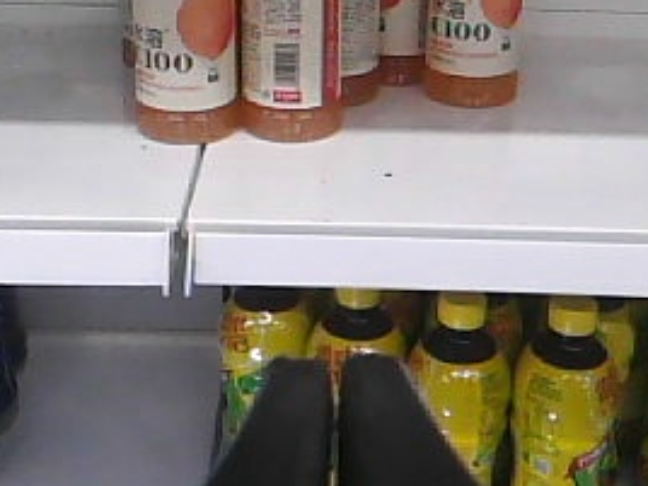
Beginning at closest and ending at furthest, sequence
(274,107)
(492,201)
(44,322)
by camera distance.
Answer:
(492,201), (274,107), (44,322)

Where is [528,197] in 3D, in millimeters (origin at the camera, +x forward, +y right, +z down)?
(677, 116, -26)

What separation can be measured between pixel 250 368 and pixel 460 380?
0.150 meters

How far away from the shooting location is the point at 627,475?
3.007 feet

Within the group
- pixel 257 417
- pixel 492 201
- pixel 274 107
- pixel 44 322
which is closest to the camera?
pixel 257 417

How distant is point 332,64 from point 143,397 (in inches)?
15.92

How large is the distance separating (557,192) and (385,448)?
0.603 m

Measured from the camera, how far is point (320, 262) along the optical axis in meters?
0.644

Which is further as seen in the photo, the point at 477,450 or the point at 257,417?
the point at 477,450

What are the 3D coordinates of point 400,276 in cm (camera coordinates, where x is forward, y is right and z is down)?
(64.6, 4.1, 1.8)

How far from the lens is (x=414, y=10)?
809 mm

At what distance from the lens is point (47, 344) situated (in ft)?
3.530

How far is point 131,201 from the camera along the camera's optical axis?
2.185ft

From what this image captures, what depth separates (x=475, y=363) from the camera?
763 millimetres

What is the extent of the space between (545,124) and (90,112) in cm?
29.6

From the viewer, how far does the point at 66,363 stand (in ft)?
3.445

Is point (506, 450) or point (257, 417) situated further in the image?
point (506, 450)

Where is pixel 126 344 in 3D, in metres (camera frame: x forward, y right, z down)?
(1.076, -0.176, 0.090)

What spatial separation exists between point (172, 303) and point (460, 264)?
1.585 feet

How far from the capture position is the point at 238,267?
645 mm

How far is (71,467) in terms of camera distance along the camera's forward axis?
0.938m

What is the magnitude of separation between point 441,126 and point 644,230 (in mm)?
171

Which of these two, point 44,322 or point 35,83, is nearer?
point 35,83
